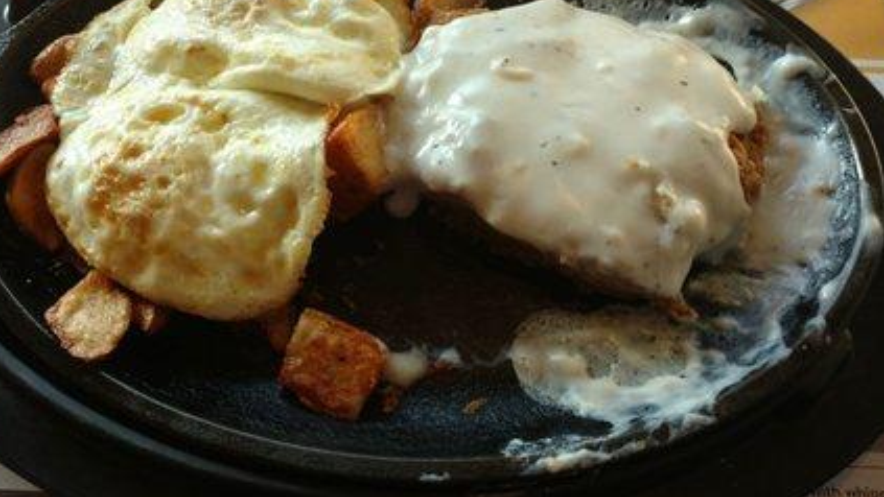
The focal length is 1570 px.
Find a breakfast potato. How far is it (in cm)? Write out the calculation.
Location: (356, 161)
Opposite edges: (347, 218), (362, 107)
Size in pixels = sqrt((362 - 347)^2 + (218 - 107)^2) = 112 px
Actual size ≈ 3.0 cm
Distance from the camera = focal length * actual size / size in pixels = 1570 * 3.0 / 112 = 42.1 cm
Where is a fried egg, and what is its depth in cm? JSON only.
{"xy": [218, 122], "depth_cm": 41.9}
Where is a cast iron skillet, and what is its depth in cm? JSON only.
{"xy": [408, 259], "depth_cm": 43.1}
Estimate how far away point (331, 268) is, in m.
0.43
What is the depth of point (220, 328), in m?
0.41
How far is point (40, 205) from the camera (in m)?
0.42
